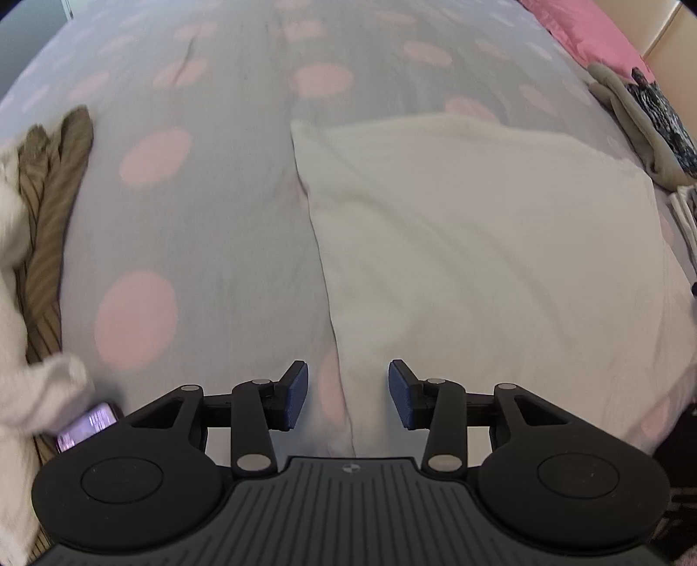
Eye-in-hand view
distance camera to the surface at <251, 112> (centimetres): 27
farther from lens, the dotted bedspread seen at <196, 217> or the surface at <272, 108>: surface at <272, 108>
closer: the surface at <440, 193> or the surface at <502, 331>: surface at <502, 331>
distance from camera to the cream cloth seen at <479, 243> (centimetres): 24
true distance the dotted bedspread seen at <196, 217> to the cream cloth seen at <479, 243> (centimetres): 22
